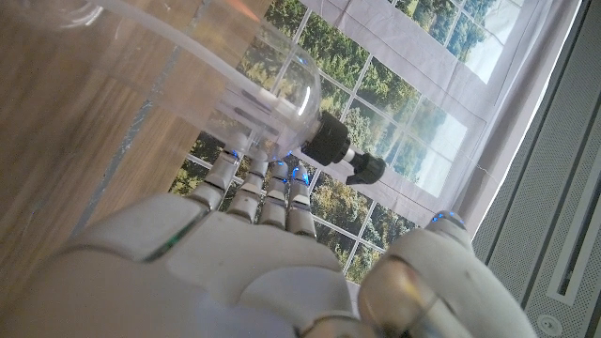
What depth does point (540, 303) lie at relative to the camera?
94.8 centimetres

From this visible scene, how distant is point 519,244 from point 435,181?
0.880m

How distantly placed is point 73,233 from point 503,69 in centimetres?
107.7

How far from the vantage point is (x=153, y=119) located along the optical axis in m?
0.261

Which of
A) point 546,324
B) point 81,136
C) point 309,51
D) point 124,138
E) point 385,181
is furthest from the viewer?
point 546,324

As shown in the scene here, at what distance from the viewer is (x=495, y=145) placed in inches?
27.11

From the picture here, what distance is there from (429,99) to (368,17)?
11.07 inches

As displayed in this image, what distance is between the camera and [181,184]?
489 mm

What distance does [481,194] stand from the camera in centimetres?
68.0

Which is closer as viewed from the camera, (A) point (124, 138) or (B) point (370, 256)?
(A) point (124, 138)

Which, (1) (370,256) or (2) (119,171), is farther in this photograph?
(1) (370,256)

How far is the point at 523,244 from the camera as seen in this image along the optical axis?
1078mm

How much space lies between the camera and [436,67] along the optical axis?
63.1 cm

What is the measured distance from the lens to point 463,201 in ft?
2.267

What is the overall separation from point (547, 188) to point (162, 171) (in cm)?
168.4

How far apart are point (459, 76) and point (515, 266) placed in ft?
3.321

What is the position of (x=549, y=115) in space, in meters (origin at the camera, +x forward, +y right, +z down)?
(1.228, 1.433, -0.326)

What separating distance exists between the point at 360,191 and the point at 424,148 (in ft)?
0.793

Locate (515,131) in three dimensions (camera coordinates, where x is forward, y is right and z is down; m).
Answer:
(0.684, 0.686, -0.134)

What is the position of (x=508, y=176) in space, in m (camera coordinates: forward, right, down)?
(1.265, 1.230, 0.003)

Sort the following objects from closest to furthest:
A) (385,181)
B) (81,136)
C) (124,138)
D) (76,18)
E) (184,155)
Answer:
(76,18) → (81,136) → (124,138) → (184,155) → (385,181)

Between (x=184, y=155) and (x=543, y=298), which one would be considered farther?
(x=543, y=298)

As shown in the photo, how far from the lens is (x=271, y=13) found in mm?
515
